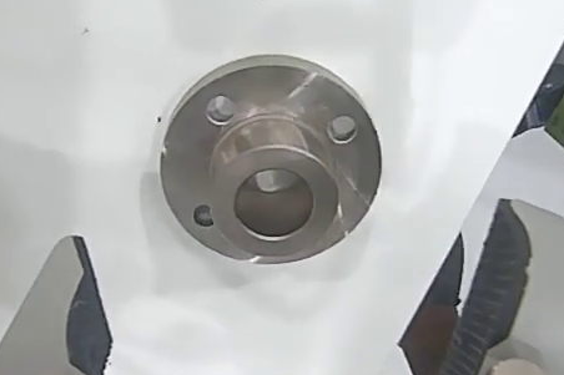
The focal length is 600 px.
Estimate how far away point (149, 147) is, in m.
0.16
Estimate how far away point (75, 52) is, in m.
0.14
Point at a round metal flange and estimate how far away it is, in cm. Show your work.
Location: (271, 151)
Endpoints: (160, 160), (379, 160)
Size in pixels = 379 - 160 = 219 px
Real size ≈ 5.5 cm
Depth = focal length × real size / size in pixels = 600 × 5.5 / 219 = 15.1 cm
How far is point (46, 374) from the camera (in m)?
0.09
